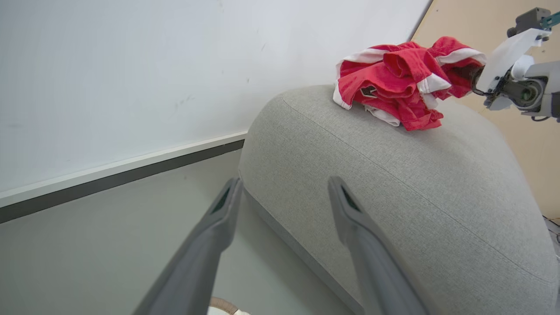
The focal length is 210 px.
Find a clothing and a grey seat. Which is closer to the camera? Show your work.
Clothing: at (393, 78), depth ~ 34.5 cm
Grey seat: at (436, 182), depth ~ 30.4 cm
Depths: 30.4 < 34.5
Closer: grey seat
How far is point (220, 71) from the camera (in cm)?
54.4
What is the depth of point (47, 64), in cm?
30.8
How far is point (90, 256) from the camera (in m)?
0.39
